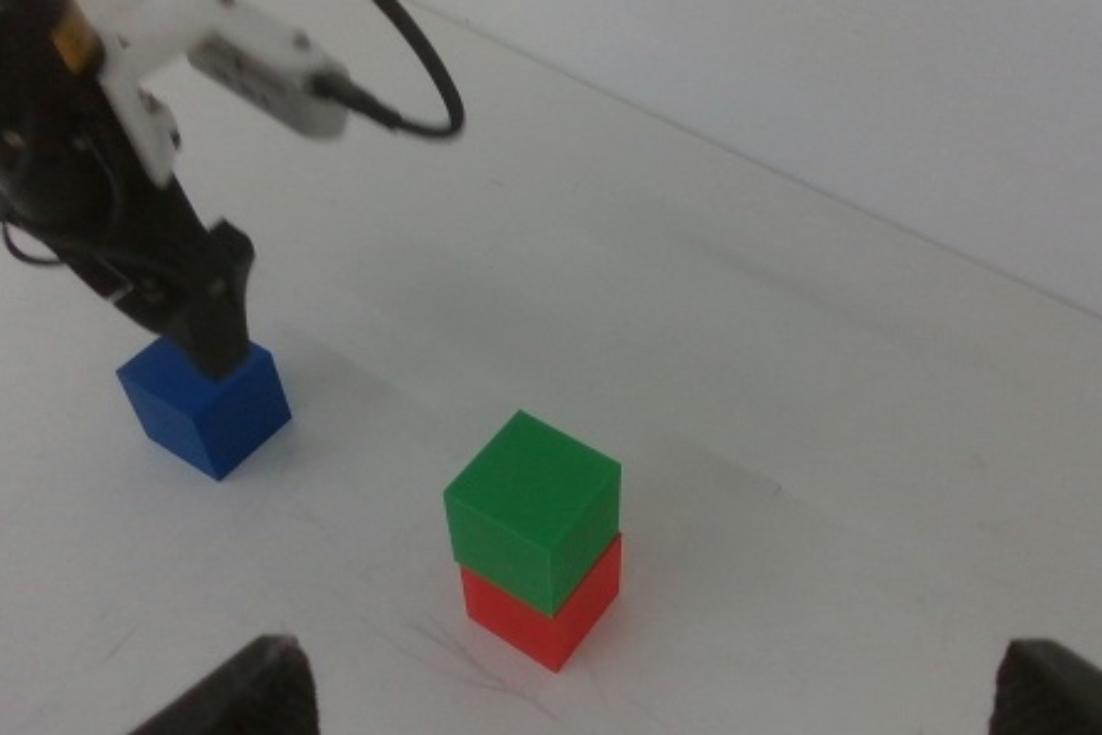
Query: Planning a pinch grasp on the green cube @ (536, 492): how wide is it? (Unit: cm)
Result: Roughly 6.6 cm.
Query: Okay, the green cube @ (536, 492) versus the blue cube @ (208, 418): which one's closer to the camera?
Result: It looks like the green cube is nearer.
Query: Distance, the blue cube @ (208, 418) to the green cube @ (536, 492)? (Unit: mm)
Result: Looks like 180 mm.
